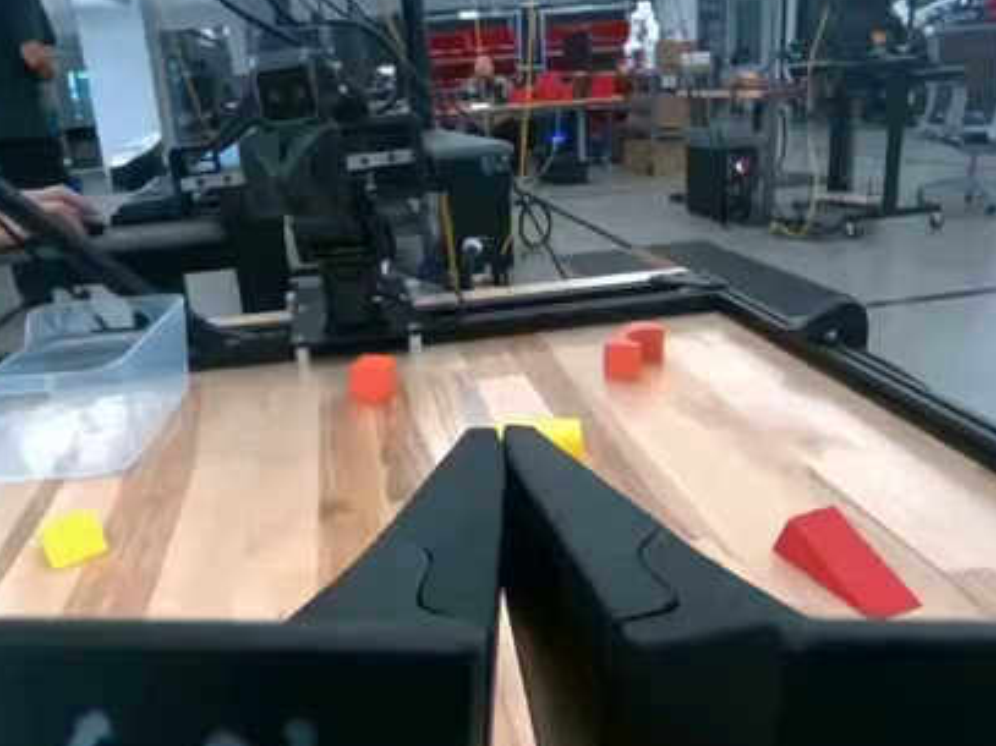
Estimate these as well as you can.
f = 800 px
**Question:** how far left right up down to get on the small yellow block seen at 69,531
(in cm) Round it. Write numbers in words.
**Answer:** Left by twenty-two centimetres, down by twenty-two centimetres.

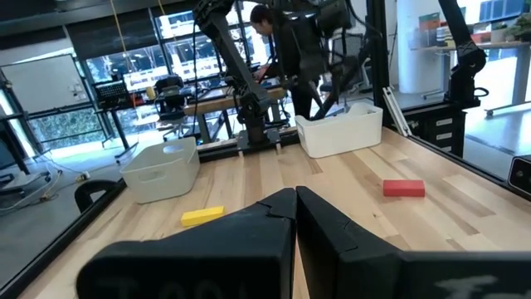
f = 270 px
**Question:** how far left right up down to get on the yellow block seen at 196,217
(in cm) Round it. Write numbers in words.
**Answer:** Left by fourteen centimetres, down by twenty-one centimetres.

